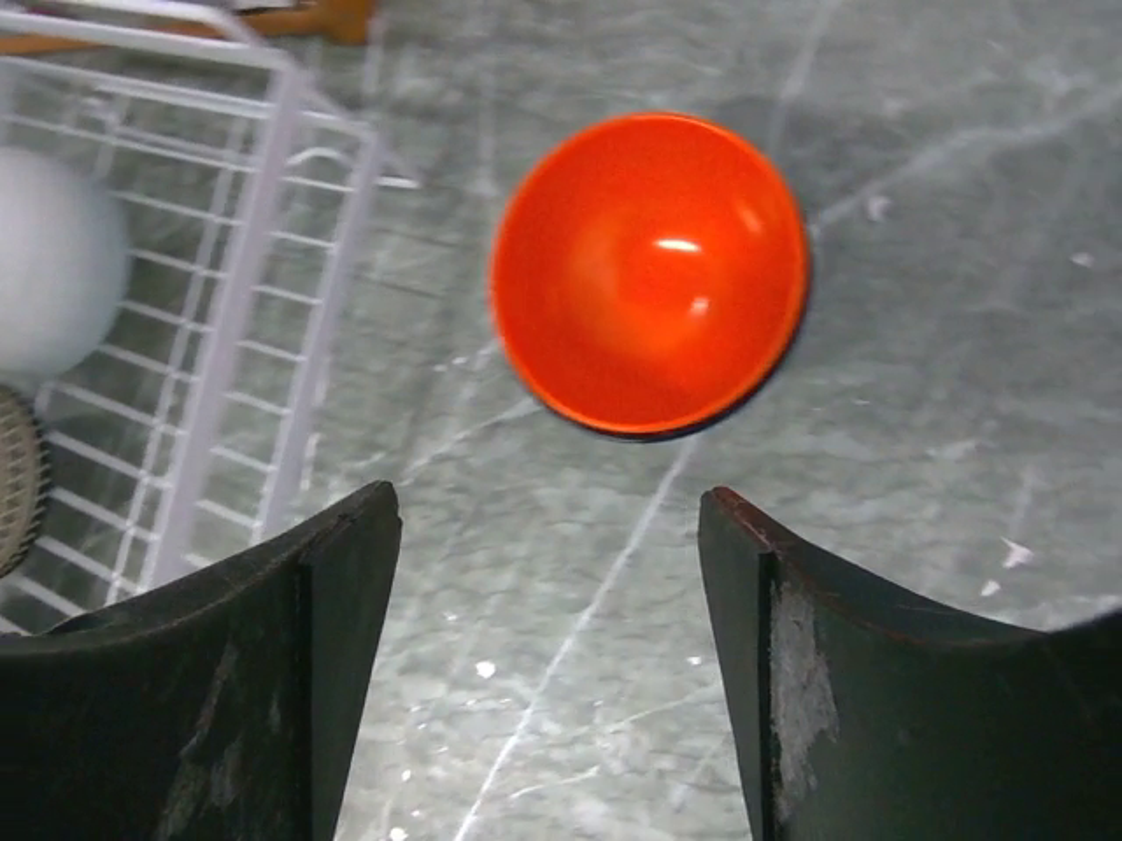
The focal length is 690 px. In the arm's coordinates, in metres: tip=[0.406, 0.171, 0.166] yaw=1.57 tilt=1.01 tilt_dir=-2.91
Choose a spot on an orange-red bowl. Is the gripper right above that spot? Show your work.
Orange-red bowl: pixel (649, 272)
Going straight down, the gripper lands at: (687, 484)
Error right in the image ≈ -0.008 m
Error up in the image ≈ 0.084 m
Image right, in the arm's axes = (cos(yaw), sin(yaw)) = (cos(1.57), sin(1.57)) = (0.001, 1.000)
Image up, in the arm's axes = (-sin(yaw), cos(yaw)) = (-1.000, 0.001)
Move = error right × image right + error up × image up = -0.008 × (0.001, 1.000) + 0.084 × (-1.000, 0.001) = (-0.084, -0.008) m
Goal = tip + move = (0.406, 0.171) + (-0.084, -0.008) = (0.322, 0.163) m
Distance to move = √((-0.084)² + (-0.008)²) = 0.084 m
Lined up (within 0.02 m)? 0.084 ≥ 0.02, so no
